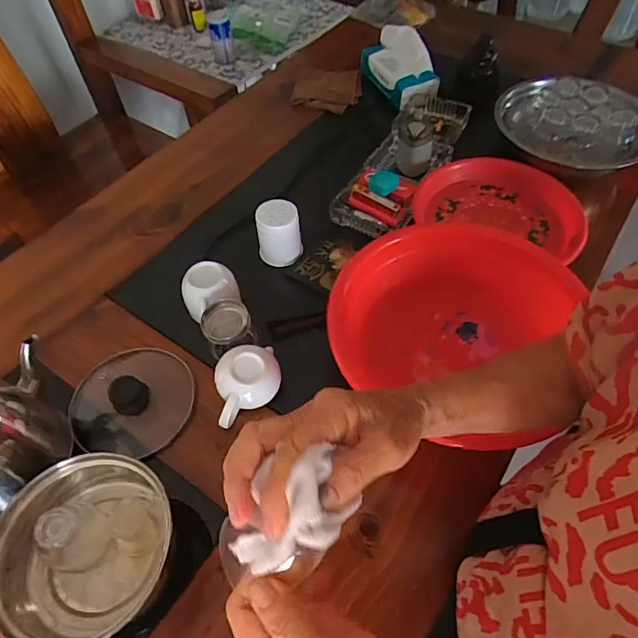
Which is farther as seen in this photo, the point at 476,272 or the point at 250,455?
the point at 476,272

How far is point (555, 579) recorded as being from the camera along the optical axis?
30.6 cm

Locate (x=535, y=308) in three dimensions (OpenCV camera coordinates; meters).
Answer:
(0.287, -0.014, 0.619)

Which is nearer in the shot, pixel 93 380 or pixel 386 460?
pixel 386 460

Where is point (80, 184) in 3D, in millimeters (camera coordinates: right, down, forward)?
(-689, -390, 1353)

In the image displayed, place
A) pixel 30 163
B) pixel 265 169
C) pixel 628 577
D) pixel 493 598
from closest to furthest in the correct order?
pixel 628 577 < pixel 493 598 < pixel 265 169 < pixel 30 163

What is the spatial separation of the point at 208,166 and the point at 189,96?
14.36 inches

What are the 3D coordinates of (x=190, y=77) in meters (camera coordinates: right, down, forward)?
(-0.312, -0.586, 1.138)

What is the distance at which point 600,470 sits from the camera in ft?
0.914

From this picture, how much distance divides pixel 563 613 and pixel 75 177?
4.826 ft

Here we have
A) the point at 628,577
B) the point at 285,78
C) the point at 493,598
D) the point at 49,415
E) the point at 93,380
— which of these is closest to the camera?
the point at 628,577

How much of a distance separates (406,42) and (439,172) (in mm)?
337

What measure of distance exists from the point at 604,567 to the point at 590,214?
687 millimetres

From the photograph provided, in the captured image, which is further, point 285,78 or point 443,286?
point 285,78

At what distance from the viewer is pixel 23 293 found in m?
0.695

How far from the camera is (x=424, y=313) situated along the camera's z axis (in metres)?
0.637

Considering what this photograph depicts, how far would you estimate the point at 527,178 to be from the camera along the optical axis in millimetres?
782

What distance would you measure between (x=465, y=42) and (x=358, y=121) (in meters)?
0.410

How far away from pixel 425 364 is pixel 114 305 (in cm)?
43.8

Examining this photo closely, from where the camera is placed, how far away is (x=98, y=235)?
0.729m

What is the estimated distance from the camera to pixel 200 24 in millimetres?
1416

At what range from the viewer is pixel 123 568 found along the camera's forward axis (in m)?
0.463

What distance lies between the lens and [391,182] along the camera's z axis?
739 millimetres
